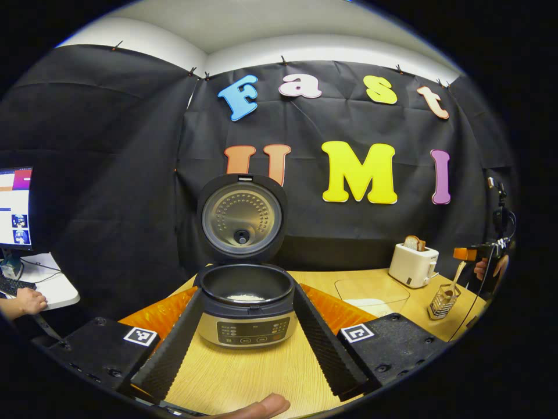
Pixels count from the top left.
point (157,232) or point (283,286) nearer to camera point (283,286)
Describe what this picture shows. A fisheye view shows an open cooker between two gripper fingers on a wooden table, with a white toaster to the right and colourful letters on a black curtain behind.
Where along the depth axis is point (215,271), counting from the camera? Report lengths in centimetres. roughly 35.9 centimetres
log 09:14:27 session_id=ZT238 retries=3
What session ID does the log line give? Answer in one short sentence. The session ID is ZT238.
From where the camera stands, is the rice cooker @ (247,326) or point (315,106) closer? the rice cooker @ (247,326)
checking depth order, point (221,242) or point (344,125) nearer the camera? point (221,242)
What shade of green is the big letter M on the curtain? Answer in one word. Yellow
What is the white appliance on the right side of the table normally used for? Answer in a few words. Toasting bread
